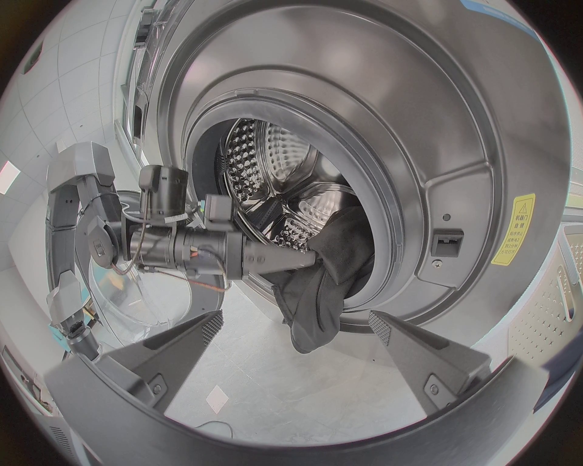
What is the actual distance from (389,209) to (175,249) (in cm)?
20.0

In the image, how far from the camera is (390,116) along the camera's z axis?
63mm

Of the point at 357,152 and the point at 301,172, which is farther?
the point at 301,172

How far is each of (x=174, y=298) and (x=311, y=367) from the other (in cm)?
45.2

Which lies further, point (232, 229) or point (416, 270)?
point (232, 229)

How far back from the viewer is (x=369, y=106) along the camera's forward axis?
0.065m

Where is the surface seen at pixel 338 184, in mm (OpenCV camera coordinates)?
(122, -128, 401)

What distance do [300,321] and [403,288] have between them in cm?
17.7

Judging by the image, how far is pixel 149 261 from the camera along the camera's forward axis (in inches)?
5.41

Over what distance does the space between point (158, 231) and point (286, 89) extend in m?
0.183

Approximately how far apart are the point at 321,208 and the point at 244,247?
0.389 metres

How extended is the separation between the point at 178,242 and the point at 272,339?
562mm

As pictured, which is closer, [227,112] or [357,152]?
[357,152]

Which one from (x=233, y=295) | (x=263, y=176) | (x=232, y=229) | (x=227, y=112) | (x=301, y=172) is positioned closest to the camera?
(x=227, y=112)

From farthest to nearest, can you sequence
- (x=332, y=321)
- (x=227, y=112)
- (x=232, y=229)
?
(x=332, y=321), (x=232, y=229), (x=227, y=112)

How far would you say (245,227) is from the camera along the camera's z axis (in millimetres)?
355

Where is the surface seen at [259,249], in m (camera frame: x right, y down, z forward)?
(-0.031, 0.017, 0.147)

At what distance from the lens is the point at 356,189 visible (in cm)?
9.7

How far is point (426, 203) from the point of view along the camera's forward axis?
0.080m

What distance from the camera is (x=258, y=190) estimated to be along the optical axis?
53.4cm

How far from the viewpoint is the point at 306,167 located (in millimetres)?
417

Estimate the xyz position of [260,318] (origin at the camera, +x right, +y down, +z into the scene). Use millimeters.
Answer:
(-137, 384, 634)

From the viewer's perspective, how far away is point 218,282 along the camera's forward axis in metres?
0.354
